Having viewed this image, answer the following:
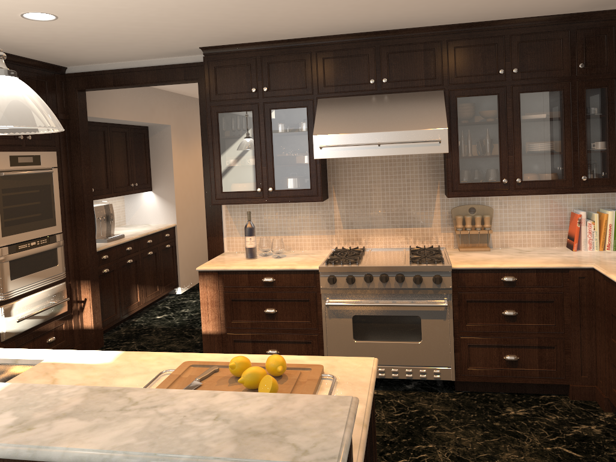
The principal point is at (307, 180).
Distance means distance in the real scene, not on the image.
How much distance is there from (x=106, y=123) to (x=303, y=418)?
5.23 metres

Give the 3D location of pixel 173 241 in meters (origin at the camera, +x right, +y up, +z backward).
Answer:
(-1.70, -0.77, -6.73)

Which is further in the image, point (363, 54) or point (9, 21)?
point (363, 54)

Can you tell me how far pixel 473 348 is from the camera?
3645 mm

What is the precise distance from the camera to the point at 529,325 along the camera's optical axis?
3560mm

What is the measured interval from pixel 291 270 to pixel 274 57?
1624 mm

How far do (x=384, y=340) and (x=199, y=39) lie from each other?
8.37 ft

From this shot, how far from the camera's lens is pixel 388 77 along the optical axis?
3942 millimetres

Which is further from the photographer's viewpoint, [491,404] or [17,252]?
[17,252]

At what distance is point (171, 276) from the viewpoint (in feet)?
21.9

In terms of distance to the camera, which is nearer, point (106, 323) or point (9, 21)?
point (9, 21)

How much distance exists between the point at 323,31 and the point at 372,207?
144 centimetres

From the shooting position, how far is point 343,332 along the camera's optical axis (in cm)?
378

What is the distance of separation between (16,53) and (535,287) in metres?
4.15

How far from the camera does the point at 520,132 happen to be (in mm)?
3792

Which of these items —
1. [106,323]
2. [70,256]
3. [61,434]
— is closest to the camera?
[61,434]

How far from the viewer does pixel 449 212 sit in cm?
420

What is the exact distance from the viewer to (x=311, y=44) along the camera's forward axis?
403 cm

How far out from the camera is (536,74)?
3744 millimetres

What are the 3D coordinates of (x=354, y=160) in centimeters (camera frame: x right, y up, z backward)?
(37, 16, -432)

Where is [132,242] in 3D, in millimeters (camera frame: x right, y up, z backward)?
(-1900, -662, -5735)

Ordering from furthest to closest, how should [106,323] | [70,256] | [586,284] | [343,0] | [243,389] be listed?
1. [106,323]
2. [70,256]
3. [586,284]
4. [343,0]
5. [243,389]

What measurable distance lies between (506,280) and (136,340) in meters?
3.47
